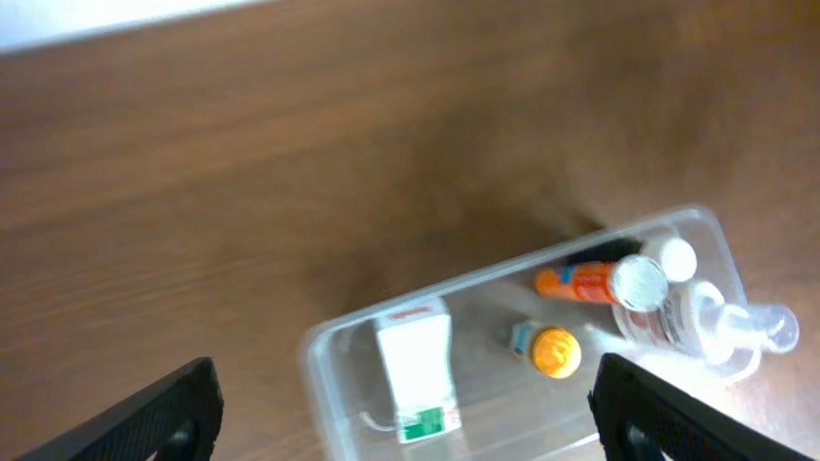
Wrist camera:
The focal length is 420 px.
The planar move that aligns the end effector with the container near (528, 421) is 11 centimeters to the right and 25 centimeters down.
Along the tool axis, the container near (528, 421) sits beyond the tool tip by 19 centimeters.
